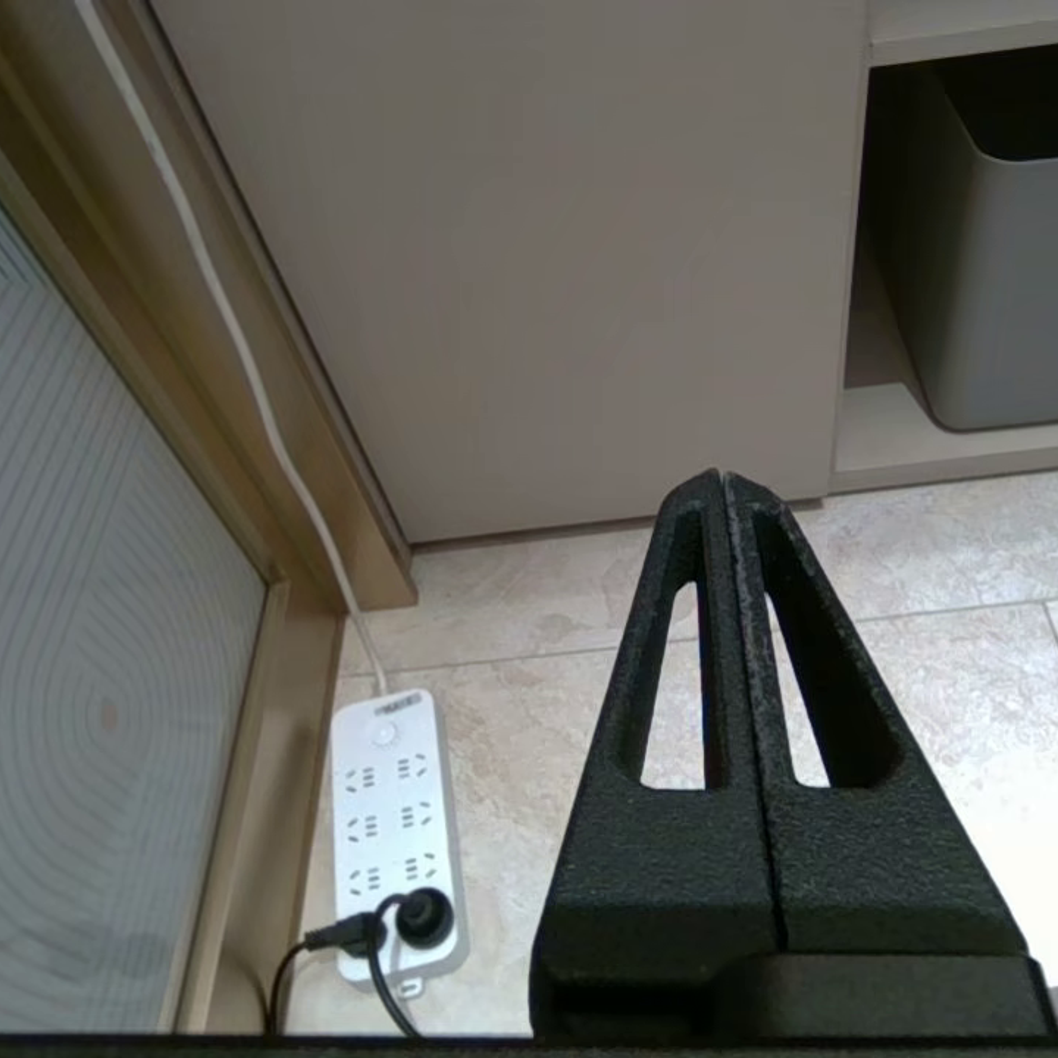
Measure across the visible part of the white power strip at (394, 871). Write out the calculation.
Actual size ≈ 24.1 cm
Edges: (374, 699), (410, 995)
Size in the image = √((410 − 374)² + (995 − 699)²) = 298 px
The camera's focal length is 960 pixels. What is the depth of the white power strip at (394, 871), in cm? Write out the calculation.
Depth = focal length × actual size ÷ size in the image = 960 × 24.1 ÷ 298 = 77.6 cm
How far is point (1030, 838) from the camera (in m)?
0.734
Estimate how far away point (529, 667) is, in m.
0.875
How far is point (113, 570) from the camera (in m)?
0.588
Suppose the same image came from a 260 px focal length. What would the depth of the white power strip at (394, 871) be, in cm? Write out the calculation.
Depth = focal length × actual size ÷ size in the image = 260 × 24.1 ÷ 298 = 21.0 cm
